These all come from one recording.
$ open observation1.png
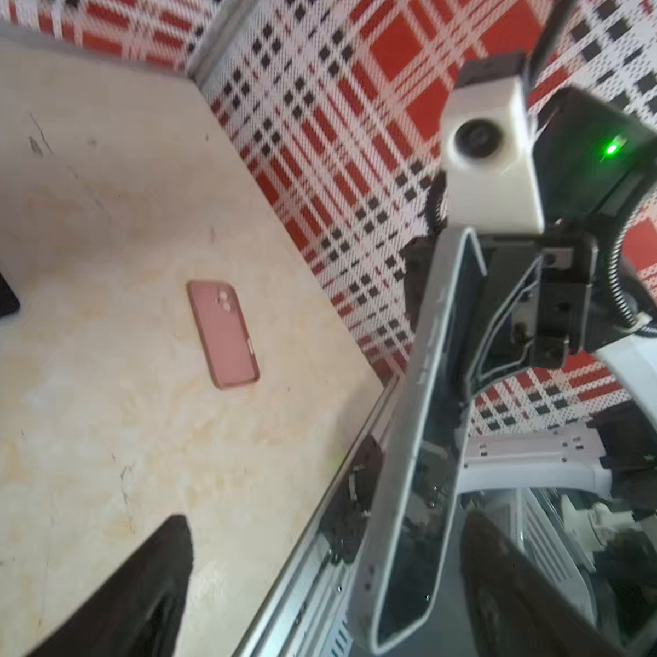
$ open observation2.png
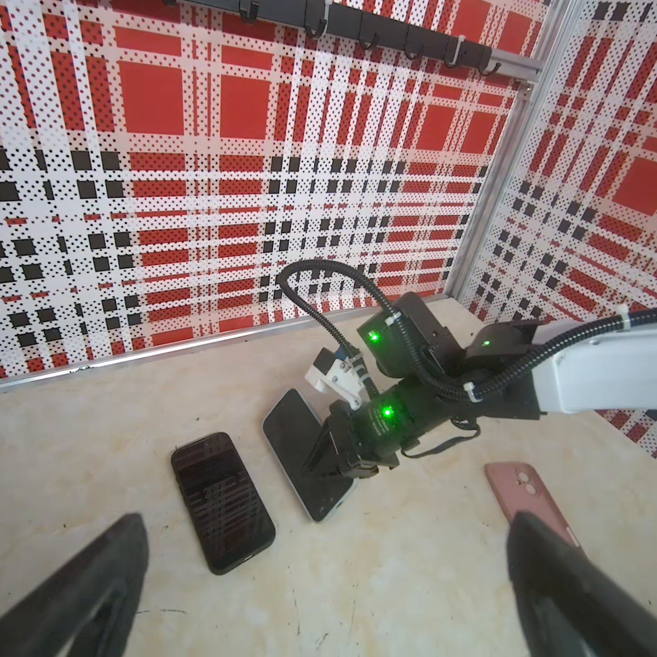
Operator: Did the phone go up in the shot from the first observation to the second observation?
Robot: no
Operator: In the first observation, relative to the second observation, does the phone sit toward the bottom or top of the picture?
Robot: top
